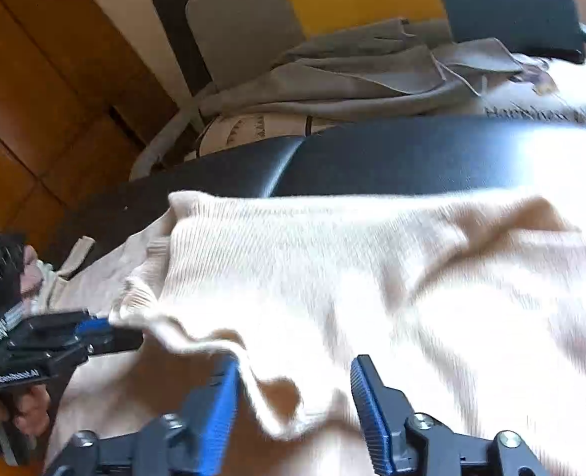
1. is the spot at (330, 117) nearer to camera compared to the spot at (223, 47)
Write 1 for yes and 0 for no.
1
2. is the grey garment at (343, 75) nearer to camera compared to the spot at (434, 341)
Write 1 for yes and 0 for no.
0
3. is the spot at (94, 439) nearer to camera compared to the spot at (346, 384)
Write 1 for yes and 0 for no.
1
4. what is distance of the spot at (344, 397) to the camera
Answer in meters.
0.139
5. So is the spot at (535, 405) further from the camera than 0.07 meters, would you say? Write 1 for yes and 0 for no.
1
